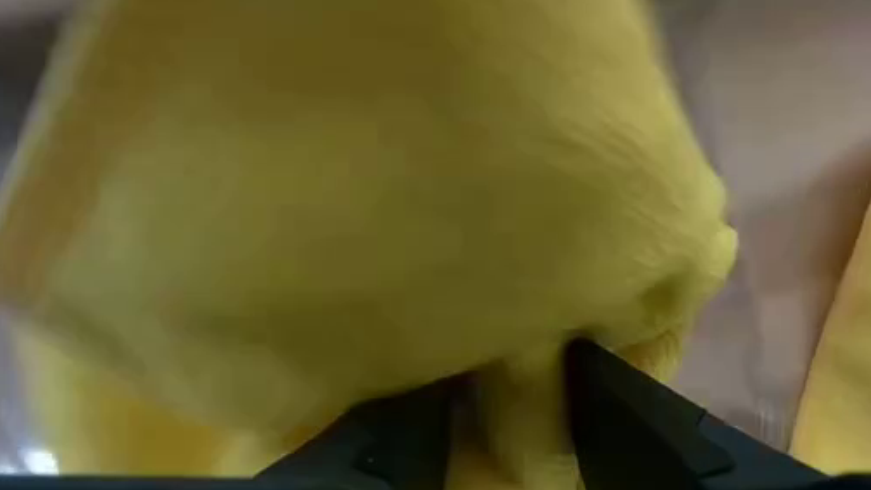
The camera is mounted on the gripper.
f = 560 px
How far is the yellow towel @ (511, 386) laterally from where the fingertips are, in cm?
left by 0.2 centimeters

